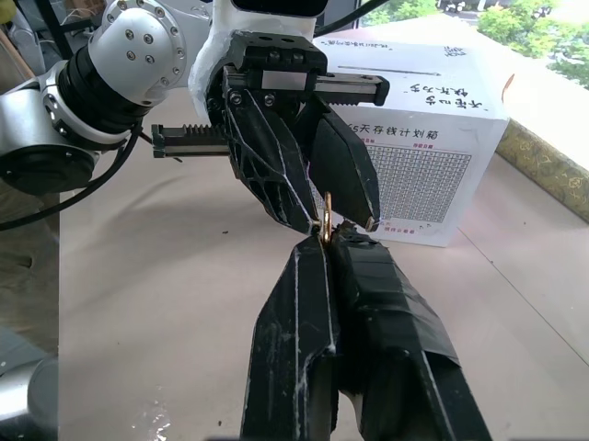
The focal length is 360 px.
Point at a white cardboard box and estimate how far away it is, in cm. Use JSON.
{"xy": [433, 138], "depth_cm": 32.5}
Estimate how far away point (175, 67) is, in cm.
22.8
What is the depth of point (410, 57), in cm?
36.2
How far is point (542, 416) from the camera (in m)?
0.27
